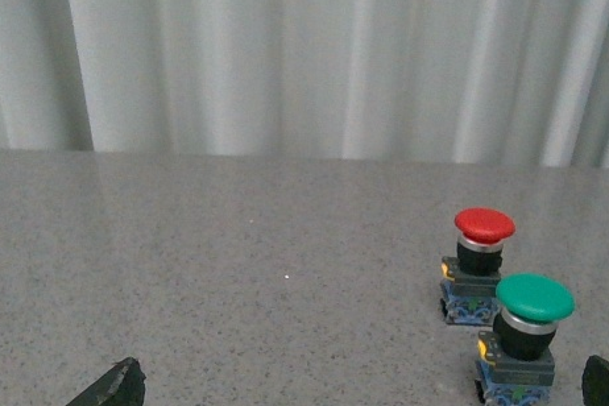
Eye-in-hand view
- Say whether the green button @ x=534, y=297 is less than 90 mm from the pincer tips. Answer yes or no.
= No
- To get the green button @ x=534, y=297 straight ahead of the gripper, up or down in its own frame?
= down
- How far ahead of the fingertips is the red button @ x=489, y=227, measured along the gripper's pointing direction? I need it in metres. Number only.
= 0.222
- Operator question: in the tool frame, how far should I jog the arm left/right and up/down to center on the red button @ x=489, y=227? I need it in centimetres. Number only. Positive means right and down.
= (+10.8, +8.3)
